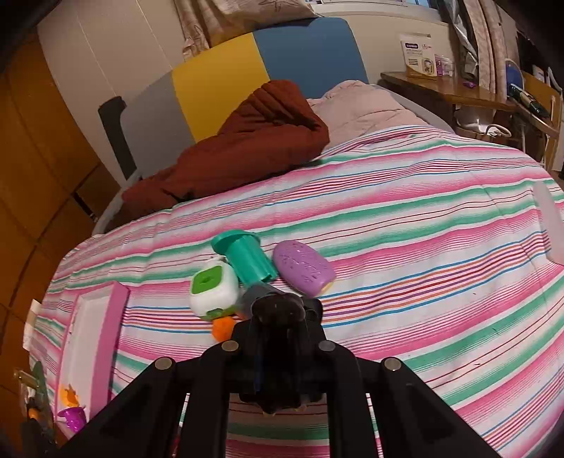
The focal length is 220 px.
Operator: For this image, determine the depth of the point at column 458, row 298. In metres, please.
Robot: Roughly 0.146m.
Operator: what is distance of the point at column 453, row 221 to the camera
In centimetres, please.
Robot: Roughly 19.4cm.
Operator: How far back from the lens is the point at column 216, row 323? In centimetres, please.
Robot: Roughly 18.8cm.
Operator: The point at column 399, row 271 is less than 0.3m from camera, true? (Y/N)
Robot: Y.
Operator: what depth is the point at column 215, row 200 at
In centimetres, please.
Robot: Roughly 35.8cm.
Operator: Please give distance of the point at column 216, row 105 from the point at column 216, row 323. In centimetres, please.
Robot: Roughly 81.8cm.
